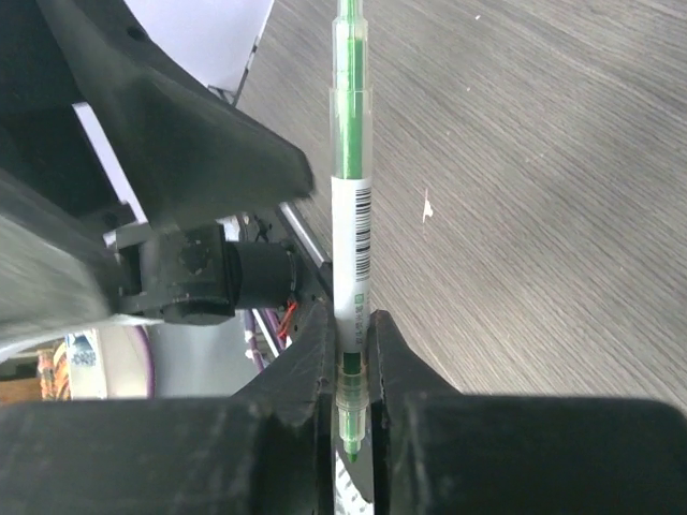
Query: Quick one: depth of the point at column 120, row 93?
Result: approximately 14.3 cm
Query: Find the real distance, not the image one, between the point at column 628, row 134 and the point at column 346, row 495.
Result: approximately 33.4 cm
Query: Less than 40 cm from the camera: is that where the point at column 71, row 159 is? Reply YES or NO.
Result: YES
